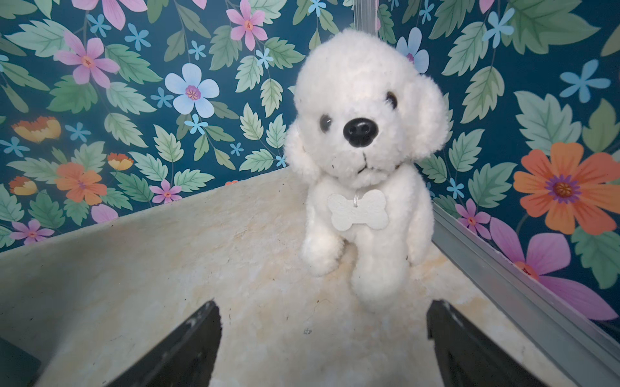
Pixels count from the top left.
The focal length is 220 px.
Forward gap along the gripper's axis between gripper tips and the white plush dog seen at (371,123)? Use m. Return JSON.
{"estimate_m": 0.087}
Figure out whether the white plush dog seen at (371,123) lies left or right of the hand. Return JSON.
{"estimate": "right"}
